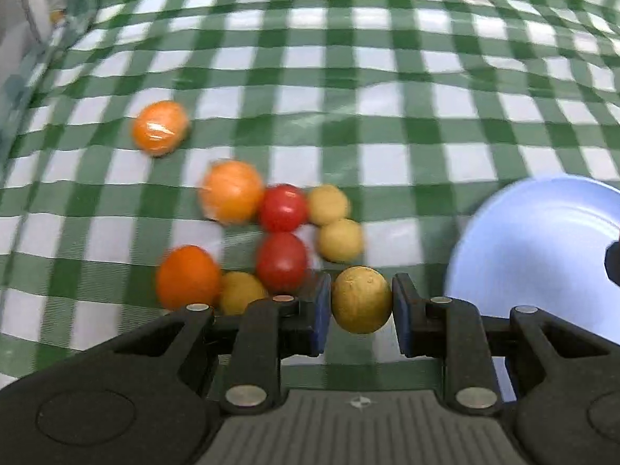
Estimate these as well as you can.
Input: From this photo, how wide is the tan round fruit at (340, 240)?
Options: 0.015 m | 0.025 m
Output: 0.025 m
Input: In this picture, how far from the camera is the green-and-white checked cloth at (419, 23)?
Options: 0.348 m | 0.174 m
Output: 0.348 m
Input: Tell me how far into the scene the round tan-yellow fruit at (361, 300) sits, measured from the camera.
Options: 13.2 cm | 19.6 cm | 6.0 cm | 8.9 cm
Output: 13.2 cm
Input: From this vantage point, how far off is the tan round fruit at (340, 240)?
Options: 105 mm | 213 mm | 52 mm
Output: 213 mm
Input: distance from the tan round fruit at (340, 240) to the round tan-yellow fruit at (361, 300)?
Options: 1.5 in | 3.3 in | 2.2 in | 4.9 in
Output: 3.3 in
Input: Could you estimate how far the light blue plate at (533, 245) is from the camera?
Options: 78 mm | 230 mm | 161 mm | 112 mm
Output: 230 mm
